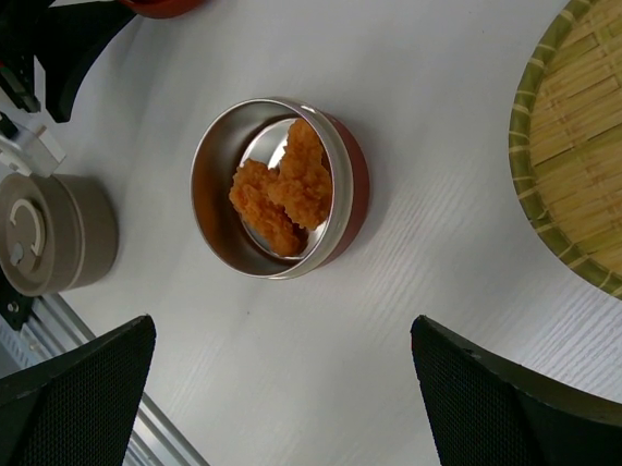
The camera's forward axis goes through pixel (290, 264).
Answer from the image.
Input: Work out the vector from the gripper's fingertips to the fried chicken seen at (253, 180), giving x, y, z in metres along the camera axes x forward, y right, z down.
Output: [0.133, -0.021, -0.076]
